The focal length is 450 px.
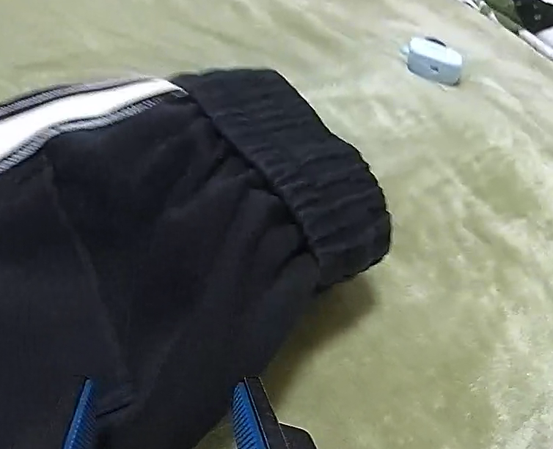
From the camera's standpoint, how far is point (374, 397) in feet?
0.613

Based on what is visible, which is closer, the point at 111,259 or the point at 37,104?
the point at 111,259

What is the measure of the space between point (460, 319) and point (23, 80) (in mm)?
395

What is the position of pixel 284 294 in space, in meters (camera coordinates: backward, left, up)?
(-0.162, -0.003, -0.025)

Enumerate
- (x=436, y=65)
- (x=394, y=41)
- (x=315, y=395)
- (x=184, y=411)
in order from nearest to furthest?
(x=184, y=411), (x=315, y=395), (x=436, y=65), (x=394, y=41)

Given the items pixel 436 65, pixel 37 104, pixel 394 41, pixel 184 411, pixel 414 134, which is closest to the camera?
pixel 184 411

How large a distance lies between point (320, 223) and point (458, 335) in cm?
10.4

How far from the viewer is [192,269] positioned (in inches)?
6.60

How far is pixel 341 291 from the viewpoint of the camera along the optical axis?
0.225 metres

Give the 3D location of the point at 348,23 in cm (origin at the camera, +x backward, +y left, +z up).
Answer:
(-51.3, -9.9, 24.3)

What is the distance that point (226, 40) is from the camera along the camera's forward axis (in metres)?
0.437

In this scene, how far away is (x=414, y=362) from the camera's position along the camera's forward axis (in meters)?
0.202

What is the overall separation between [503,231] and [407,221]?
0.075 m

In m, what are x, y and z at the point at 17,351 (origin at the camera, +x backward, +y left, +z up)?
(-0.157, 0.104, -0.051)

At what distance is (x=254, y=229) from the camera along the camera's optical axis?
170 mm

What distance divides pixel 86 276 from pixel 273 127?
0.108m

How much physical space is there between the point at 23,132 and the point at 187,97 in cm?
9.5

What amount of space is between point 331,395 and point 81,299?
11.6 cm

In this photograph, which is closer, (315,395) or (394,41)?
(315,395)

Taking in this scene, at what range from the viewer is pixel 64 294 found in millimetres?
179

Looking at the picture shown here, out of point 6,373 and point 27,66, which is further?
point 27,66

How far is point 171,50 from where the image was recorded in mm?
410

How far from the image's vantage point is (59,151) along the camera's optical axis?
20.8 cm
